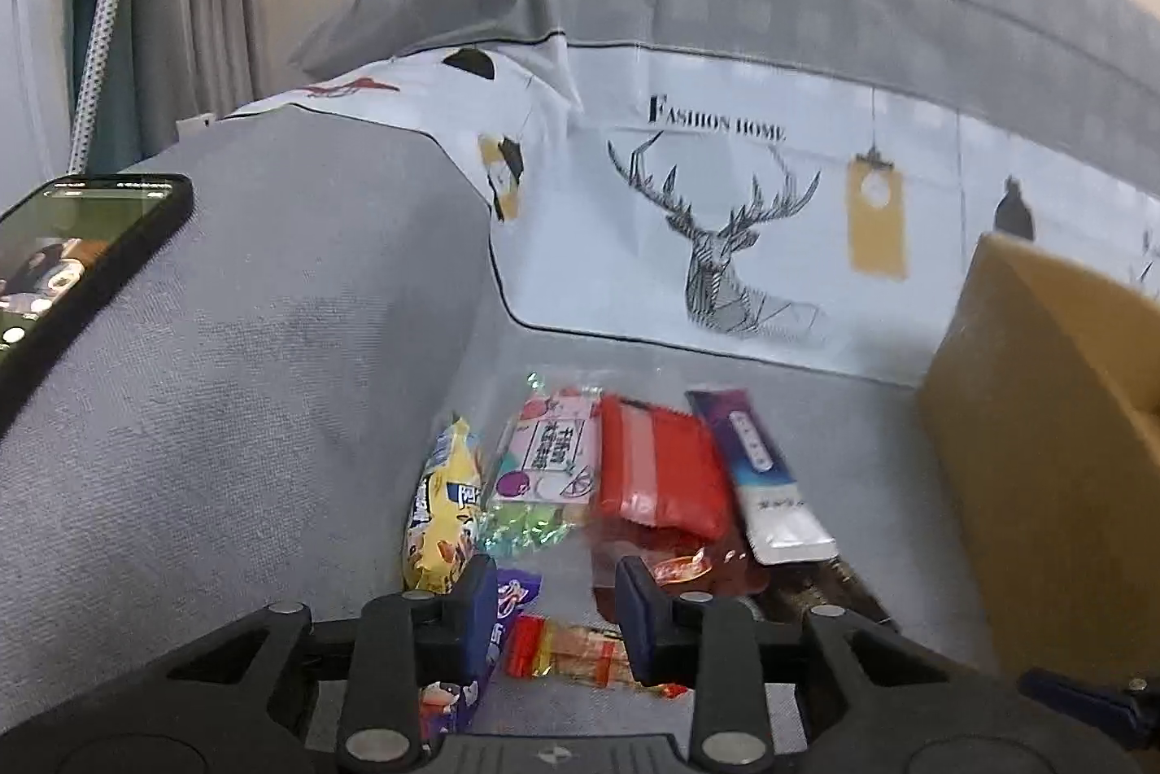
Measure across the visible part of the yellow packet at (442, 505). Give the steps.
Physical size ≈ 3.1 cm
Edge pixels: (414, 500), (481, 512)
Size in the image = √((481 − 414)² + (512 − 500)²) = 68 px
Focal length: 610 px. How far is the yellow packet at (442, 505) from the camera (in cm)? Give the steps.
Depth = focal length × physical size ÷ size in the image = 610 × 3.1 ÷ 68 = 27.8 cm
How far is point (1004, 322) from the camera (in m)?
0.279
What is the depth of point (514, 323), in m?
0.406
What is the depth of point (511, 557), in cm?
27.7
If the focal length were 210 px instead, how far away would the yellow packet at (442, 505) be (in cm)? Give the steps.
Depth = focal length × physical size ÷ size in the image = 210 × 3.1 ÷ 68 = 9.6 cm
